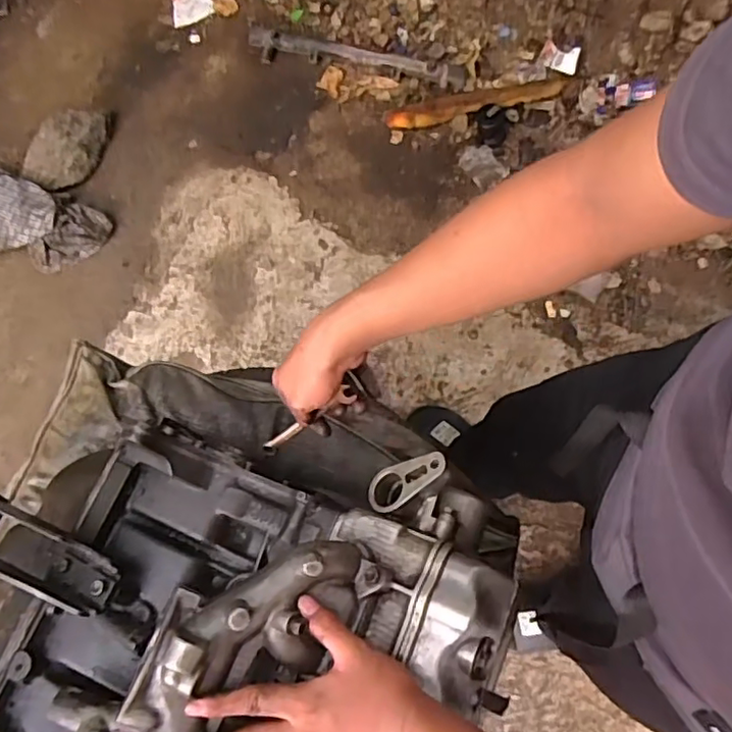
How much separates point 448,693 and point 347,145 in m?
1.31

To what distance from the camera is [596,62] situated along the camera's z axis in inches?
56.79

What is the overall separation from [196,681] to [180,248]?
47.27 inches

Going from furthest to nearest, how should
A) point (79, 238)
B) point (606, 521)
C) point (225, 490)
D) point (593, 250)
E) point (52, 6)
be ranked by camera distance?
point (52, 6) → point (79, 238) → point (225, 490) → point (606, 521) → point (593, 250)

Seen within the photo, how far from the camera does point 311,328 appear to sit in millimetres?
492

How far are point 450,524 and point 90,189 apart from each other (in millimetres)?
1343

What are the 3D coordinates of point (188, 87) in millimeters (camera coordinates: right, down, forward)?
(-452, -707, 1584)

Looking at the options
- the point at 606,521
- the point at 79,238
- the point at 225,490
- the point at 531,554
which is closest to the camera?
the point at 606,521

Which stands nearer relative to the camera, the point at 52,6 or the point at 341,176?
the point at 341,176

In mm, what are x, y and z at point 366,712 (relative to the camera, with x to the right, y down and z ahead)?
(0, 235, 411)

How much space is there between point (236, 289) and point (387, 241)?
37.0cm

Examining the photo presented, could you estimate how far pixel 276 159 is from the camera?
1.49 m

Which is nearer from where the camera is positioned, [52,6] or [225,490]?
[225,490]

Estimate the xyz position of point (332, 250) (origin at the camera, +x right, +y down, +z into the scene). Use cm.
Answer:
(-7.7, -26.9, 143.8)

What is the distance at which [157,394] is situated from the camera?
754mm

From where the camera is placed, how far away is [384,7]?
5.018ft

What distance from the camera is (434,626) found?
1.536ft

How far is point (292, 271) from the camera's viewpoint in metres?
1.42

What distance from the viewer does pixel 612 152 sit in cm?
36.4

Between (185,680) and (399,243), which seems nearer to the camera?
(185,680)

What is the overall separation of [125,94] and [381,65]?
63.3cm

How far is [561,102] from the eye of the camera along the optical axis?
4.793ft

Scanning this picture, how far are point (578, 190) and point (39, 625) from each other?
568 mm
